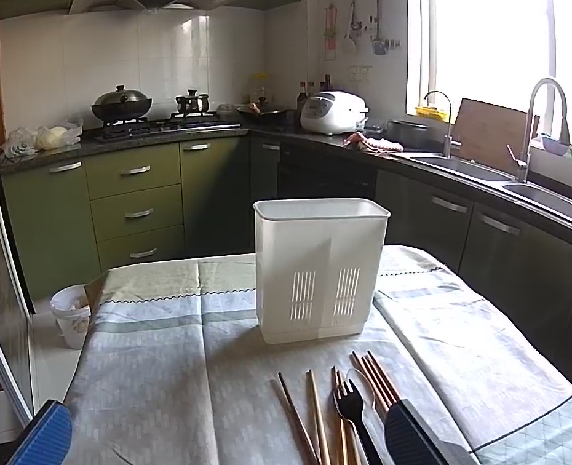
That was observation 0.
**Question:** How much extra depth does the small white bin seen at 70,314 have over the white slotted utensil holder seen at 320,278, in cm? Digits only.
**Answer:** 92.2

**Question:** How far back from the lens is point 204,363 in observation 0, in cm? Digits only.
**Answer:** 39.1

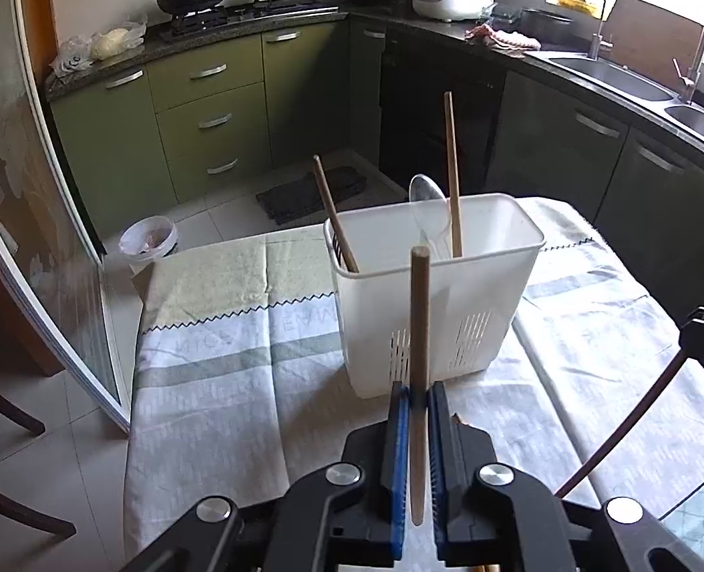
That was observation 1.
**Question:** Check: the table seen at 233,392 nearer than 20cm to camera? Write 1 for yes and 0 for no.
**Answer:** 0

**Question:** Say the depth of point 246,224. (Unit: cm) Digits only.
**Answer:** 172.5

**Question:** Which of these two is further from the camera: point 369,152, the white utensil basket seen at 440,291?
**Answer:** point 369,152

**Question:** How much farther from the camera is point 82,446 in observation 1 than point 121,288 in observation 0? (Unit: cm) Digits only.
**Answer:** 48.4

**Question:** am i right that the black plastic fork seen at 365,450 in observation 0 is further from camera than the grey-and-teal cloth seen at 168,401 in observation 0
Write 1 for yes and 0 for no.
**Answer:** 0

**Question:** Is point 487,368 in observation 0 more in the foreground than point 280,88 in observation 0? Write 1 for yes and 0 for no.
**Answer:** 1

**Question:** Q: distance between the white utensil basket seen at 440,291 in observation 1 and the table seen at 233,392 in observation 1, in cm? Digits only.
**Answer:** 21.7

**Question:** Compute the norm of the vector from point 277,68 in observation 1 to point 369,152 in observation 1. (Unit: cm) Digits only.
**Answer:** 58.2

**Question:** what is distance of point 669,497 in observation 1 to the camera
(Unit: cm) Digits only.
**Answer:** 24.8

